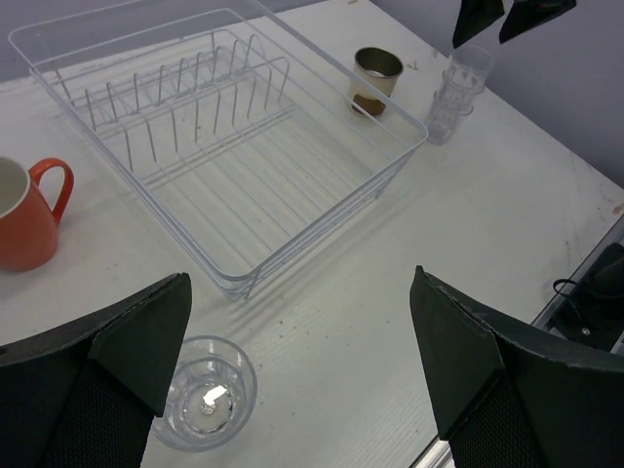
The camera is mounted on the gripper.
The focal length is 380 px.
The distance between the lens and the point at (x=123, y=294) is 39.9 cm.
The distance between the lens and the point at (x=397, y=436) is 37.3 cm.
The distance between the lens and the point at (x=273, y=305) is 42.3 cm.
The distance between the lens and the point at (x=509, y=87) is 75.6 cm.
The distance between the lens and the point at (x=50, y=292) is 38.6 cm.
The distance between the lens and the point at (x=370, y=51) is 59.6 cm.
